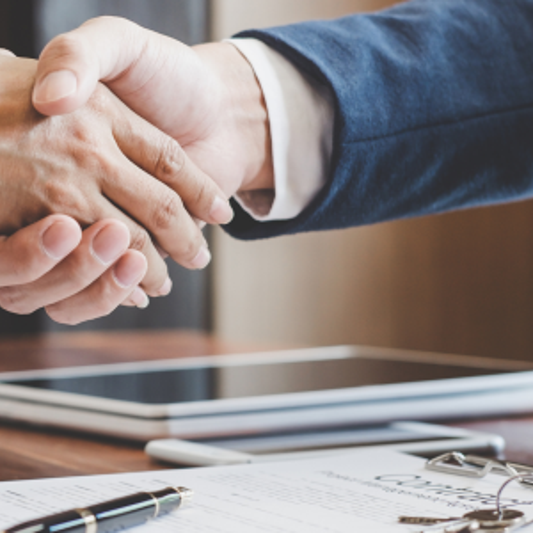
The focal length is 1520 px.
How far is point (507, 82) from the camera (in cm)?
70.9
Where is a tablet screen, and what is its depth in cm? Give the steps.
Position in the image: (253, 379)
Opposite edges: (4, 382), (509, 372)
Size in the image = sqrt((509 - 4)**2 + (382 - 372)**2) = 505 px
Actual size ~ 23.8 cm
Distance = focal length * actual size / size in the image = 1520 * 23.8 / 505 = 71.6 cm
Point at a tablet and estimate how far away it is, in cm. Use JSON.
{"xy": [267, 389], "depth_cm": 66.9}
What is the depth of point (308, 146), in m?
0.745
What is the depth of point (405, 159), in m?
0.716
